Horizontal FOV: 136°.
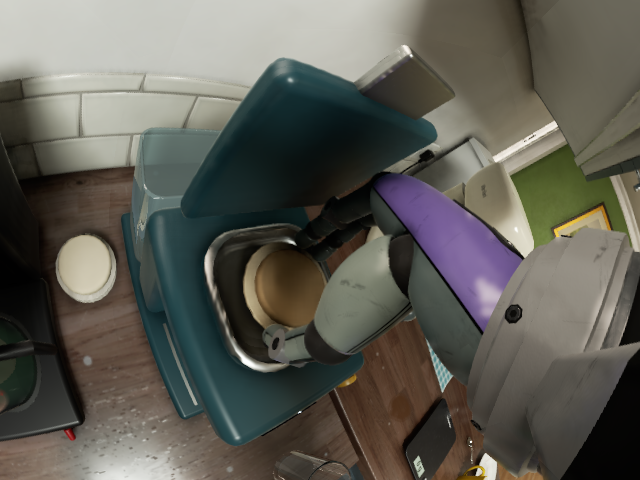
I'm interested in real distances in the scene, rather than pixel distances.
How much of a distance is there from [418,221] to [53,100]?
14.32 inches

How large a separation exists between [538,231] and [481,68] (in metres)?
2.539

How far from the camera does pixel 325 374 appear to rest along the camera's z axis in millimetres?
198

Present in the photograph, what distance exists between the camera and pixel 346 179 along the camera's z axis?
0.171m

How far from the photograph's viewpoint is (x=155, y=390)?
26.0 centimetres

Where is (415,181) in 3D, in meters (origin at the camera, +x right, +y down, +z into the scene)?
(0.039, -0.024, 0.105)

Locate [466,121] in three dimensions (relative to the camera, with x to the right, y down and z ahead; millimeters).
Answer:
(436, -353, 666)

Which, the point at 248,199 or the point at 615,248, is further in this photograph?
the point at 248,199

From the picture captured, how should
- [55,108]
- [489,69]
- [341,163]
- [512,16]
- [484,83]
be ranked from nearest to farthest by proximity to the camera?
1. [341,163]
2. [55,108]
3. [512,16]
4. [489,69]
5. [484,83]

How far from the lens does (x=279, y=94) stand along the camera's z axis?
0.070 meters

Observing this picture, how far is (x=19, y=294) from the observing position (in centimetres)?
16.5

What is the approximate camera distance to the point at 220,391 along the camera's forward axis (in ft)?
0.475

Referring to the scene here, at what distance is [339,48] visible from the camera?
300 millimetres

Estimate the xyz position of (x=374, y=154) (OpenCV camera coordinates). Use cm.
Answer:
(3.0, -4.7, 14.1)

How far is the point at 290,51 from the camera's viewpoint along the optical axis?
280 mm

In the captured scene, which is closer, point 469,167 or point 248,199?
point 248,199

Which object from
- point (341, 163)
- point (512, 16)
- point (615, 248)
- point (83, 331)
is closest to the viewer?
point (615, 248)

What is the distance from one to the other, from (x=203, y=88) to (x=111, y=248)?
244mm

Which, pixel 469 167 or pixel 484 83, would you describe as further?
pixel 469 167

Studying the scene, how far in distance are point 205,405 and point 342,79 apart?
0.635 feet

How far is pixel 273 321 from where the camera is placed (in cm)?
16.1

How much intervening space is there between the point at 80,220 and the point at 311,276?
1.119ft

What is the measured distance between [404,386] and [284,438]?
1.054 ft
